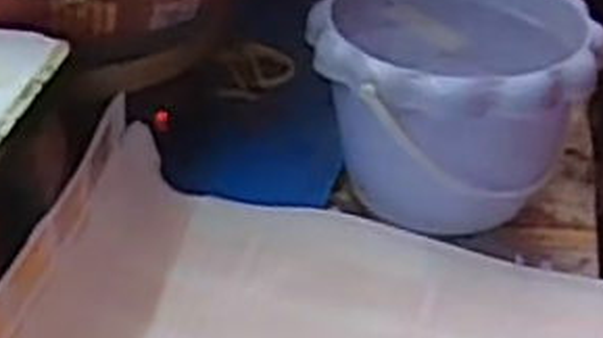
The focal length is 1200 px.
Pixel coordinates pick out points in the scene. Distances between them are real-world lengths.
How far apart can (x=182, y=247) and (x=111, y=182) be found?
0.176 feet

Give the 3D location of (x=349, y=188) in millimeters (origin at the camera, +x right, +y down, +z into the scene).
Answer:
(30, 13, 763)

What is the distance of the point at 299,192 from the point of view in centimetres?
77.2

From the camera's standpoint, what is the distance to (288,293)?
650 mm

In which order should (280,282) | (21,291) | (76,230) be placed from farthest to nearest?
1. (280,282)
2. (76,230)
3. (21,291)

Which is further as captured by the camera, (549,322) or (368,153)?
(368,153)

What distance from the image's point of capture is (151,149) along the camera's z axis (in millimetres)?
689

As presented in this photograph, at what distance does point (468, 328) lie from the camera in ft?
2.07

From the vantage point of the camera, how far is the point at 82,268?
579 mm

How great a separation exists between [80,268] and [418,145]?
0.623 feet

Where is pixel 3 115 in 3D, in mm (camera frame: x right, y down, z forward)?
(-130, -23, 521)

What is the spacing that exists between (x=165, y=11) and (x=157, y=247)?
4.97 inches

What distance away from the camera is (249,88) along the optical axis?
84.0 centimetres

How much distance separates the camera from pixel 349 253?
0.68 meters

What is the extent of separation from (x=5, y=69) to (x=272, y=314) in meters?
0.19

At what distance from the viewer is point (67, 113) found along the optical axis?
0.62 meters

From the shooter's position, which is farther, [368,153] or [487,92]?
[368,153]

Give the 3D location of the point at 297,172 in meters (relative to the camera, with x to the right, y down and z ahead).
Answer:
(-0.003, 0.002, 0.790)

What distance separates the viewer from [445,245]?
2.249 feet

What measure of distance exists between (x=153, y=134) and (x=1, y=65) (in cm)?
15.3

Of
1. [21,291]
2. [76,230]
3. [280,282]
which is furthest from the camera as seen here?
[280,282]

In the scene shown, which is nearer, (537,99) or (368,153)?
(537,99)

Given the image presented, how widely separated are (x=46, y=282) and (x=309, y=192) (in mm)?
251
